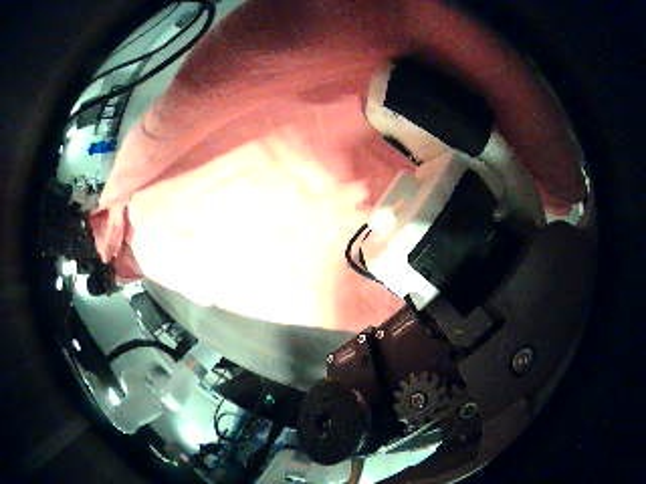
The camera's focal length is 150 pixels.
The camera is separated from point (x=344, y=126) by 9.3 cm.
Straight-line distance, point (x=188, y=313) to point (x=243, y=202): 33.3 cm.
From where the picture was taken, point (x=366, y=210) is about 10.7 cm away.
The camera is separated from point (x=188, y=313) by 25.7 cm.
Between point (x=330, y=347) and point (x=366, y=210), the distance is 17.1 cm.
